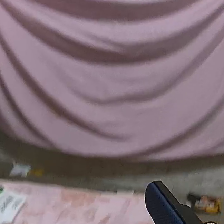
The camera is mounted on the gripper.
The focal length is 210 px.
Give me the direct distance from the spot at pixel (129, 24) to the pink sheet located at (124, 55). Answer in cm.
The distance is about 15.9 cm.
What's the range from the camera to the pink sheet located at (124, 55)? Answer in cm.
About 99.0 cm.
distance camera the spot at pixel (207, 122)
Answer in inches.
About 37.9 in.
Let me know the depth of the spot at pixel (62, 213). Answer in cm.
Close to 26.8 cm.
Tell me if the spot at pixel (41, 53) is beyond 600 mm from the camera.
Yes
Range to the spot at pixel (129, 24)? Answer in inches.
It's 37.9 in away.
